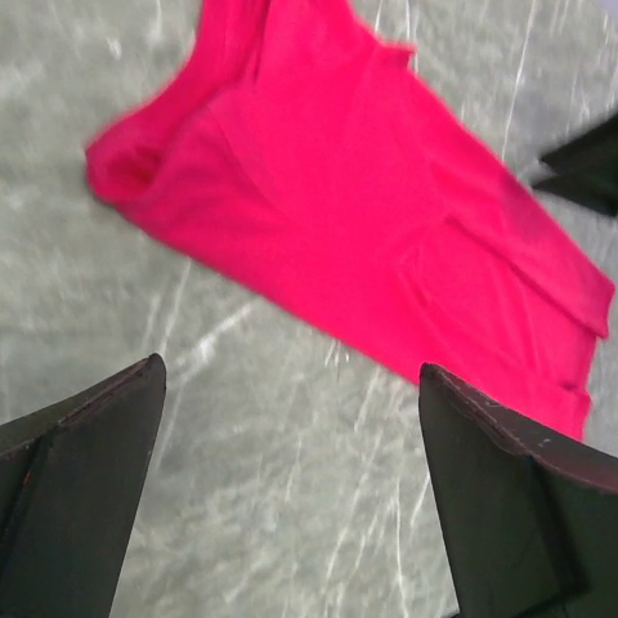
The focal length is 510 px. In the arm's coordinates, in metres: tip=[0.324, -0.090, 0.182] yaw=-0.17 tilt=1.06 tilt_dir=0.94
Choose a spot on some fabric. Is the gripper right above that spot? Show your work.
Fabric: pixel (295, 161)
Spot straight below the gripper: (110, 345)
Error right in the picture ≈ 0.116 m
Error up in the picture ≈ 0.123 m
Picture right, in the arm's axes = (cos(yaw), sin(yaw)) = (cos(-0.17), sin(-0.17)) = (0.986, -0.169)
Picture up, in the arm's axes = (-sin(yaw), cos(yaw)) = (0.169, 0.986)
Move = error right · picture right + error up · picture up = 0.116 · (0.986, -0.169) + 0.123 · (0.169, 0.986) = (0.135, 0.102) m
Goal = tip + move = (0.324, -0.090) + (0.135, 0.102) = (0.459, 0.012) m
Distance to move = √(0.135² + 0.102²) = 0.169 m
Lined up (within 0.02 m)? 0.169 ≥ 0.02, so no
